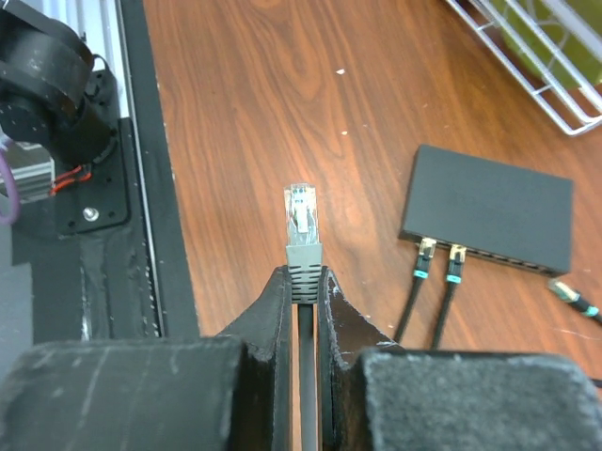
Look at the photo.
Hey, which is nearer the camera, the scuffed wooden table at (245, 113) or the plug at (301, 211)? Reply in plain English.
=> Closer: the plug
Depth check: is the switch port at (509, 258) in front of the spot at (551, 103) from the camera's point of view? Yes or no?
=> yes
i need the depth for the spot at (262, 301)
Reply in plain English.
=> Its depth is about 10.6 cm.
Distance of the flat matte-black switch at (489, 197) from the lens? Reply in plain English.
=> Looks like 36.2 cm.
